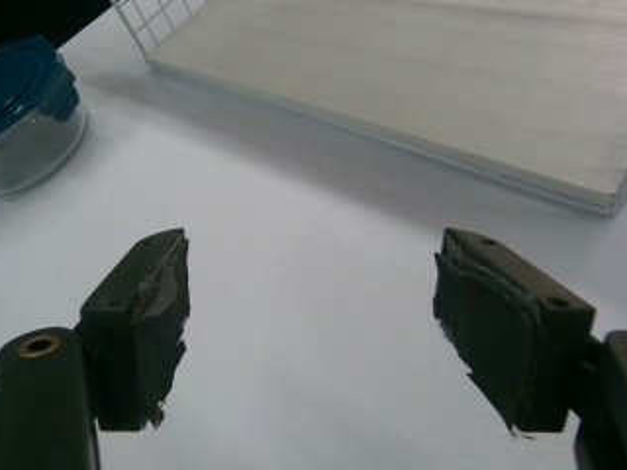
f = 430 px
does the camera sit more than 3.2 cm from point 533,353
yes
